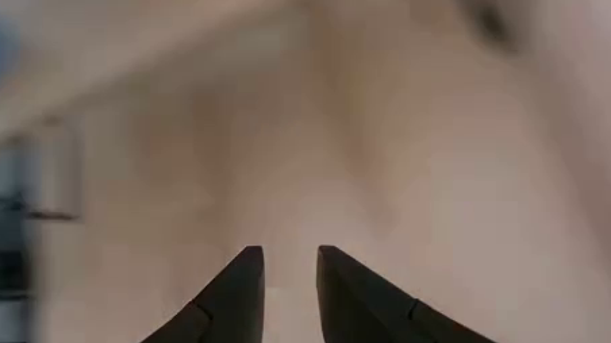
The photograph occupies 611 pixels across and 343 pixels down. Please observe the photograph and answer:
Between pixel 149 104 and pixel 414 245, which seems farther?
pixel 149 104

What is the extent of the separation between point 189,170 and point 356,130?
5.78 inches

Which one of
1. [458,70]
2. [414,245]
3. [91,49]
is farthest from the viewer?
[458,70]

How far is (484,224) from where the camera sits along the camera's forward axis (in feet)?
0.995

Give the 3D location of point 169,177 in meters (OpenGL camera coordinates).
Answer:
(-0.122, -0.005, -0.381)

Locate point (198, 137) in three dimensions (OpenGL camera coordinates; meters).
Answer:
(-0.097, 0.031, -0.386)

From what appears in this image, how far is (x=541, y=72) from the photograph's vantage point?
1.063 ft

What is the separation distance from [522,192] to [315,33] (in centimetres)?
20.5

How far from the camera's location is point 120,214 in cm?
38.4

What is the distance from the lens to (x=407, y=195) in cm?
32.2

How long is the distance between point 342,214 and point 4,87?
0.805 feet

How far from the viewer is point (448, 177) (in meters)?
0.319

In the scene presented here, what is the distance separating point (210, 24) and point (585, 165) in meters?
0.249

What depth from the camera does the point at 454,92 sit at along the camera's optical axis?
1.102ft

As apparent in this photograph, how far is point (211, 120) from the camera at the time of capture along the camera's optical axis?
387mm

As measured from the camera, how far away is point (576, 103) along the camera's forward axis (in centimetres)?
31.2

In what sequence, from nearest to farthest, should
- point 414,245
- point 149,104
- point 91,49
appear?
point 91,49 → point 414,245 → point 149,104

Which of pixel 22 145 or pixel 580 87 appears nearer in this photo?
pixel 580 87

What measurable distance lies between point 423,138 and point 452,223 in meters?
0.065

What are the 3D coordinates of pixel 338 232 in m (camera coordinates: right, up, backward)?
(0.023, -0.046, -0.327)

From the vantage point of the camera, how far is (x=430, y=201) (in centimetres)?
31.7

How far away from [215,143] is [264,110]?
0.170 ft

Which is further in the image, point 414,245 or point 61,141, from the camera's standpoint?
point 61,141
